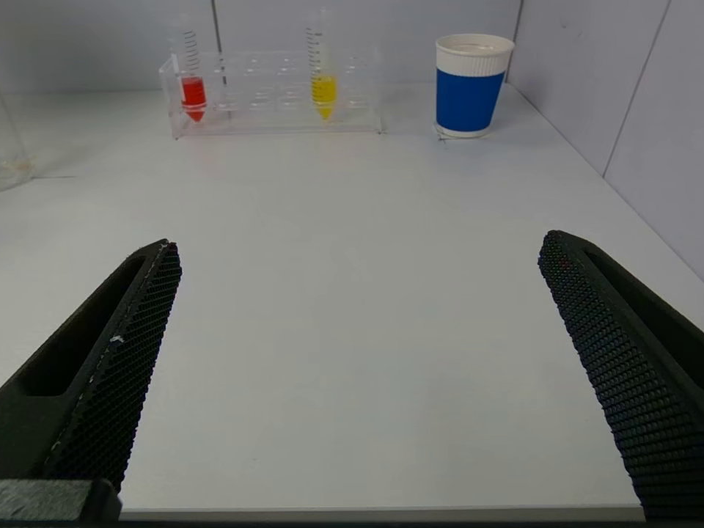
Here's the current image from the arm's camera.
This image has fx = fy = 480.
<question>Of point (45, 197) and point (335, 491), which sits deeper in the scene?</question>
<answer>I think point (45, 197).</answer>
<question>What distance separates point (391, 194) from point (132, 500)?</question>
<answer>I'd say 31.4cm.</answer>
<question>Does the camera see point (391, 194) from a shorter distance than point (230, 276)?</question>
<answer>No</answer>
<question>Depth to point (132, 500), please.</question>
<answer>Its depth is about 21.3cm.</answer>
